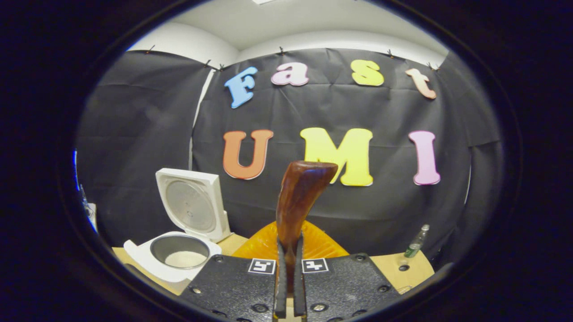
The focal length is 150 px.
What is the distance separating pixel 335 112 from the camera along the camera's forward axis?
66.6 centimetres

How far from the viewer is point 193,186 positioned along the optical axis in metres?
0.327

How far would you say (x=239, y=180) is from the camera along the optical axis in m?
0.739

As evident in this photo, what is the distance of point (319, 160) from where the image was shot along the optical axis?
26.49 inches

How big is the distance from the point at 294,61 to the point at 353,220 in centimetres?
114.0

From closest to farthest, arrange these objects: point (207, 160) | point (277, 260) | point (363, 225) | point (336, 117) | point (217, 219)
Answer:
point (277, 260)
point (217, 219)
point (363, 225)
point (336, 117)
point (207, 160)

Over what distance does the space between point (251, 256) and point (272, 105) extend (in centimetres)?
82.3

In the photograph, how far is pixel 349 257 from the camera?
6.6 cm

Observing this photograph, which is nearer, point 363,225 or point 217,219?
point 217,219

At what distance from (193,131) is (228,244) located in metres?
0.837

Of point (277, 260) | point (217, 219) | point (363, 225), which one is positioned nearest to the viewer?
point (277, 260)

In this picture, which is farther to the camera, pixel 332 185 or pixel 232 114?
pixel 232 114

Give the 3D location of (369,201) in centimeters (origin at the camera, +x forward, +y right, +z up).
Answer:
(56.3, 38.0, -19.1)

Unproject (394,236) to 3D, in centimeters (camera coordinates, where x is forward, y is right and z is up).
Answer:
(48.2, 54.7, -41.8)

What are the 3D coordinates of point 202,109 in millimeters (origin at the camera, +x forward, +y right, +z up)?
(828, -610, 451)

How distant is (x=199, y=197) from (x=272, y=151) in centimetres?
46.5

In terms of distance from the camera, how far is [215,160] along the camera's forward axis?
2.526ft

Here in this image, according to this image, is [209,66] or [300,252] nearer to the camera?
[300,252]

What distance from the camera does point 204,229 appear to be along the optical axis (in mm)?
355

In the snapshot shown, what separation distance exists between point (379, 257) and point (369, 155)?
0.571 metres

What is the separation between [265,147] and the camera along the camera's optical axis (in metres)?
0.739

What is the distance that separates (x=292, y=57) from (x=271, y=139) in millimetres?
710

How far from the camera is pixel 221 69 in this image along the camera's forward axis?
0.847 meters
